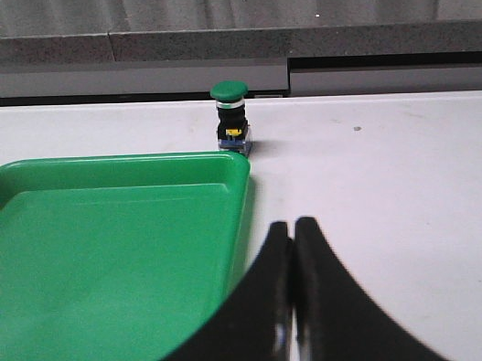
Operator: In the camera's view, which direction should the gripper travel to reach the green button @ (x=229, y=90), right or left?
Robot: left
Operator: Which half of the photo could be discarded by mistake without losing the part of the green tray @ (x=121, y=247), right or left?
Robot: right
